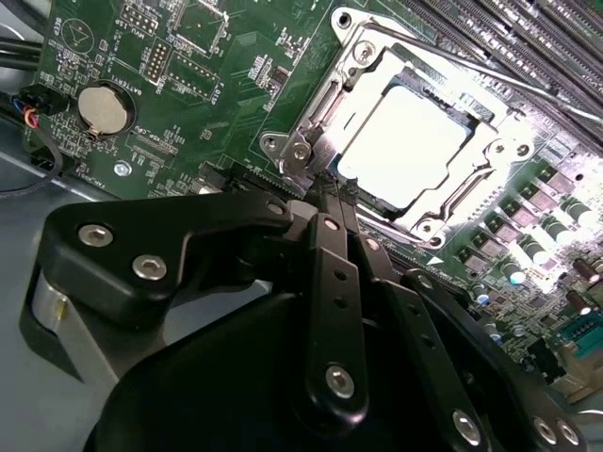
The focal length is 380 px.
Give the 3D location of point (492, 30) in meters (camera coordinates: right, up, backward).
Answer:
(0.071, 0.071, -0.136)

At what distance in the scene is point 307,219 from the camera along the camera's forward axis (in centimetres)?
12.5

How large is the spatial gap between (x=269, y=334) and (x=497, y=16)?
0.137 m

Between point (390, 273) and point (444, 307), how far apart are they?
0.018 metres

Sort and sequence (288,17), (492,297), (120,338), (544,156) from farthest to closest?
(492,297)
(544,156)
(288,17)
(120,338)

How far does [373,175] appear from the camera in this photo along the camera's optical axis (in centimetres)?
16.1

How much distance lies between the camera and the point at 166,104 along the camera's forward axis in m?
0.156

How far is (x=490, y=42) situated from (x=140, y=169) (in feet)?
0.505

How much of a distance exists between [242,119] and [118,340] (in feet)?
0.366

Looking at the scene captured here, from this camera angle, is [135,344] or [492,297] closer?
[135,344]

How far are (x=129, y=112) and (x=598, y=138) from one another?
0.196 metres

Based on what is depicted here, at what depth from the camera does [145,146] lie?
0.543 ft

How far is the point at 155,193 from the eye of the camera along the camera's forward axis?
17.8cm

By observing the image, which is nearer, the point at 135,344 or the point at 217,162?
the point at 135,344

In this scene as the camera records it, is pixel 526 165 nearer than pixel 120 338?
No

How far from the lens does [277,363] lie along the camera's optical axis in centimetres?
7.0

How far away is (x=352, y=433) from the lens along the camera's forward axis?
0.063 meters

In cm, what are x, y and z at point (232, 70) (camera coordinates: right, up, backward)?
(-2.7, 6.1, -14.8)

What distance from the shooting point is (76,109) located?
0.155m

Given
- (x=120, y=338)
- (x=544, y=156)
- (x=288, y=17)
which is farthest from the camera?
(x=544, y=156)

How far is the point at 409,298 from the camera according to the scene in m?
0.097

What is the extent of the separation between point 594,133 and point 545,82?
3.2 centimetres

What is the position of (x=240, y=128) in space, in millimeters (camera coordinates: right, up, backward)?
(-25, 41, -160)
